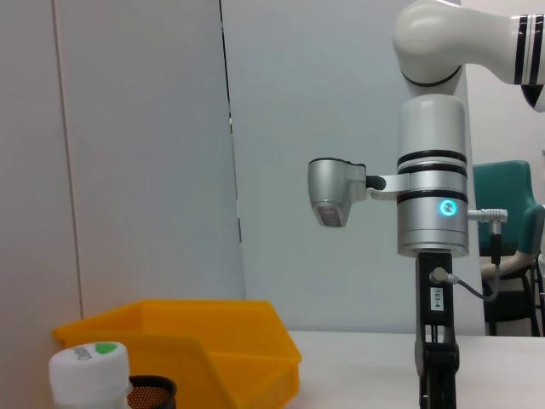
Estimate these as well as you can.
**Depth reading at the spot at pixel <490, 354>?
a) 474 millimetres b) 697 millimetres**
b

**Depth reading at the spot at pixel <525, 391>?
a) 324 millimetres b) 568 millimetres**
b

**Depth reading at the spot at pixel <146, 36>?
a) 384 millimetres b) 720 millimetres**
b

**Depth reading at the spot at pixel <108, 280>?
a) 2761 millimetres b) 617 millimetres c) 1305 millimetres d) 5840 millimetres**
b

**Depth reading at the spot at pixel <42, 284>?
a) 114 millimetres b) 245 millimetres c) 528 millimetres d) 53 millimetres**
c

